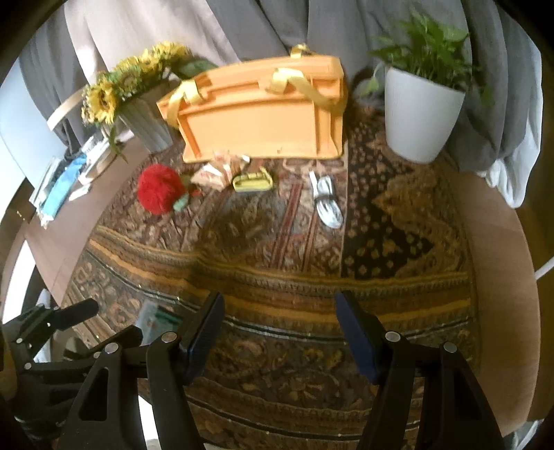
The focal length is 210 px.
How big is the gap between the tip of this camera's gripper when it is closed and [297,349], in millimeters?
88

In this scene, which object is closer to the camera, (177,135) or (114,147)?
(114,147)

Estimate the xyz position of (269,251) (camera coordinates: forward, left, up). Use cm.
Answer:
(24.5, 1.2, -1.6)

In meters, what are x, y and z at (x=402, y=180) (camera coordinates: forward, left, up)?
(0.281, -0.187, 0.088)

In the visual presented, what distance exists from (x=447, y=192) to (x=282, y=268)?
0.927 ft

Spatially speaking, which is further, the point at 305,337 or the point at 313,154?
the point at 313,154

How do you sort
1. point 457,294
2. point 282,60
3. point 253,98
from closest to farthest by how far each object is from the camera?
point 457,294 → point 253,98 → point 282,60

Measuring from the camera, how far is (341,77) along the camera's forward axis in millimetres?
201

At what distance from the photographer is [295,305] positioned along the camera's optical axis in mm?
207

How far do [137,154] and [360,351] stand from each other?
0.66 metres

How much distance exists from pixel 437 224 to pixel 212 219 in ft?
1.02

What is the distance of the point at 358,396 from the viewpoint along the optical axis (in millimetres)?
146

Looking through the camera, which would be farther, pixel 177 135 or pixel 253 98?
pixel 177 135

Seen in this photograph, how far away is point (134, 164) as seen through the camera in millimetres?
441

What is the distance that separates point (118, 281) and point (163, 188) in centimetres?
15.8

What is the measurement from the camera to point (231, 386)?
0.17 meters

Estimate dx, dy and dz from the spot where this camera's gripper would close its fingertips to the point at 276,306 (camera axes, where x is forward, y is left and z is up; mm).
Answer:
(79, 5, -33)

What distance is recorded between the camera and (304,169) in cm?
31.6

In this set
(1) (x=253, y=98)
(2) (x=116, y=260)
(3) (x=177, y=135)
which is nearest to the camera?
(1) (x=253, y=98)

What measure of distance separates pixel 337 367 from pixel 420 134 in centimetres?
34.1

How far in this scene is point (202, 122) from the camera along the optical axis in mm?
299

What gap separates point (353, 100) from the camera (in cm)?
39.0

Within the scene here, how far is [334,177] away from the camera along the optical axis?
0.30 meters

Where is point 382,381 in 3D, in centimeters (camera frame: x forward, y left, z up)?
(5.5, -3.5, -4.9)

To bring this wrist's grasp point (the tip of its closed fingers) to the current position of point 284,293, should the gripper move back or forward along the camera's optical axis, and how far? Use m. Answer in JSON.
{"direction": "forward", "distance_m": 0.086}

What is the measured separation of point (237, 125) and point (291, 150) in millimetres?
96

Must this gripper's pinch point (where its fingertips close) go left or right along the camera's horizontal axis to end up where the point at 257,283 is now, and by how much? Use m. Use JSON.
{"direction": "left", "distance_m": 0.025}
